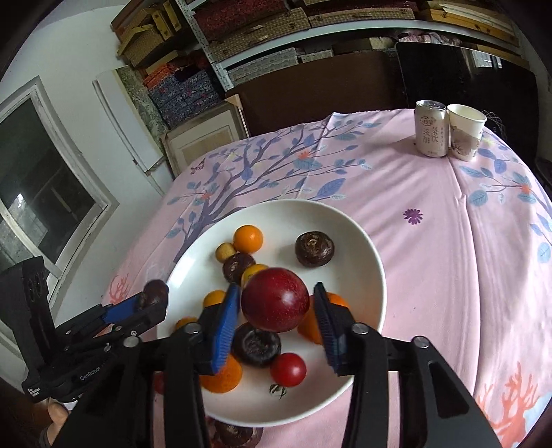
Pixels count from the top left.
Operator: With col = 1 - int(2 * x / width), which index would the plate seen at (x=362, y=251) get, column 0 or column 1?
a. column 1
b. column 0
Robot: b
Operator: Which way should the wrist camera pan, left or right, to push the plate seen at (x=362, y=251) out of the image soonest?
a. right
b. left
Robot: b
